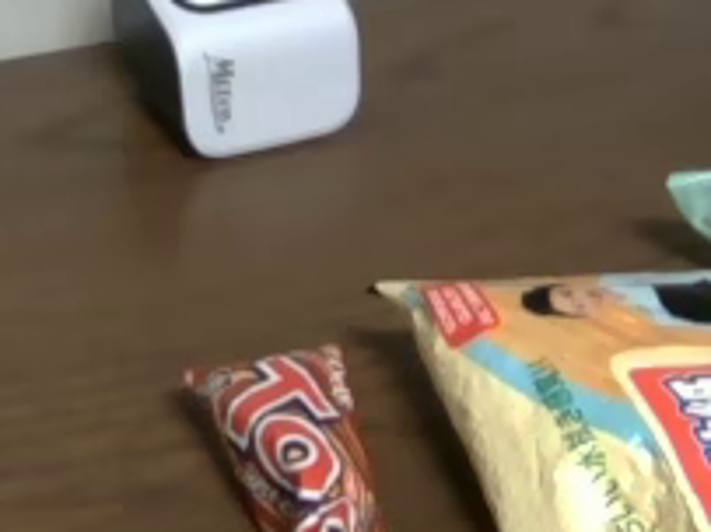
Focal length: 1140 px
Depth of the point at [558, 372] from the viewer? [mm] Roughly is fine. 332 millimeters.
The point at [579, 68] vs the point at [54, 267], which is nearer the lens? The point at [54, 267].
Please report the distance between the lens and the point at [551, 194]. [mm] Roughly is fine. 512 millimeters.
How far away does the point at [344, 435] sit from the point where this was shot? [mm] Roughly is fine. 323 millimeters.
